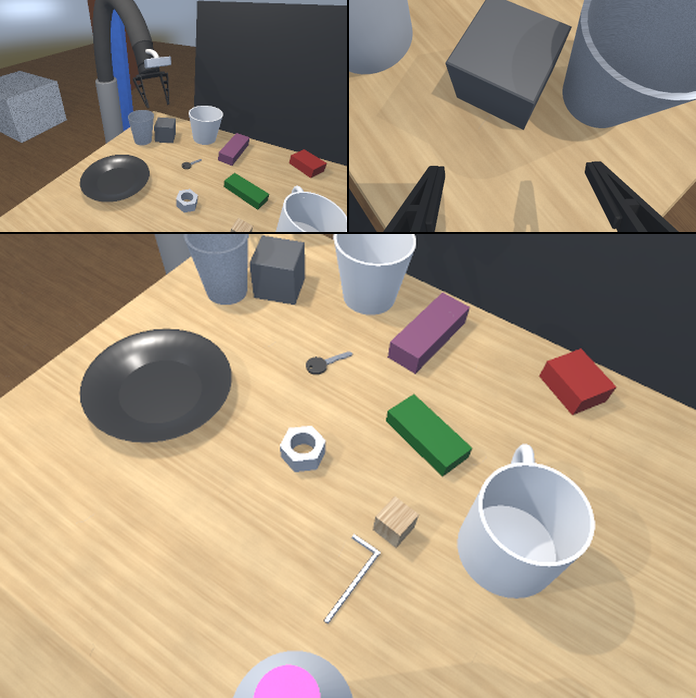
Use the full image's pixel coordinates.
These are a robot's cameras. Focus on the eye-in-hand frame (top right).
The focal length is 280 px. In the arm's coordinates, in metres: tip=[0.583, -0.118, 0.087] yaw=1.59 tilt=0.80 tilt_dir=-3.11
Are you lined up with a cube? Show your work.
Cube: at (506, 59)
Where the gripper would land if it went straight down: (506, 182)
Gap right in the picture ~ -0.001 m
Gap up in the picture ~ 0.059 m
Picture right, in the arm's axes = (cos(yaw), sin(yaw)) = (cos(1.59), sin(1.59)) = (-0.019, 1.000)
Picture up, in the arm's axes = (-sin(yaw), cos(yaw)) = (-1.000, -0.019)
Move = gap right * picture right + gap up * picture up = -0.001 * (-0.019, 1.000) + 0.059 * (-1.000, -0.019) = (-0.059, -0.002) m
Target = tip + move = (0.583, -0.118) + (-0.059, -0.002) = (0.524, -0.120) m
Length of the move = sqrt((-0.059)**2 + (-0.002)**2) = 0.059 m
Lined up (within 0.02 m)? 0.059 >= 0.02, so no
